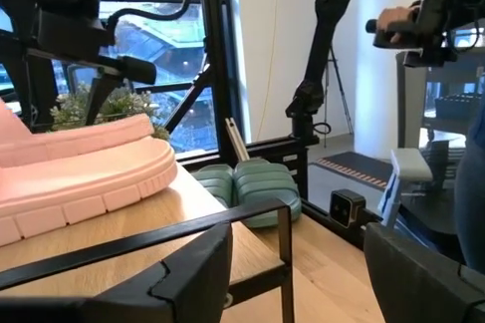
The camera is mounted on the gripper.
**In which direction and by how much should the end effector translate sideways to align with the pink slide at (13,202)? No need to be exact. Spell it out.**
Seventeen centimetres to the left

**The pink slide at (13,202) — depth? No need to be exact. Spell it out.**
Nineteen centimetres

